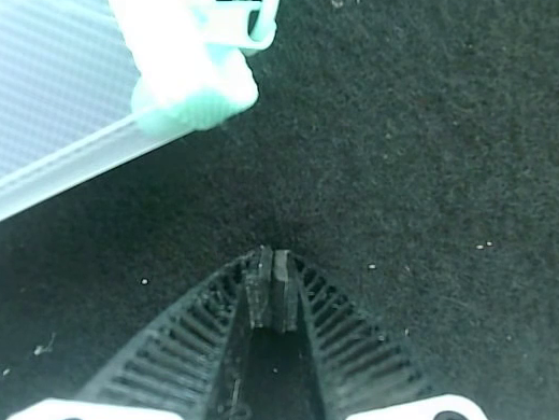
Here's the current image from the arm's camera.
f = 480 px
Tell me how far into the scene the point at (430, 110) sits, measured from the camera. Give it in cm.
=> 14
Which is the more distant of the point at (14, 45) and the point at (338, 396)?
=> point at (14, 45)
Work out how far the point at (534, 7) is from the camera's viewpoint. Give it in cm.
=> 13
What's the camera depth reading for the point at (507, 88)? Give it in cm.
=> 13
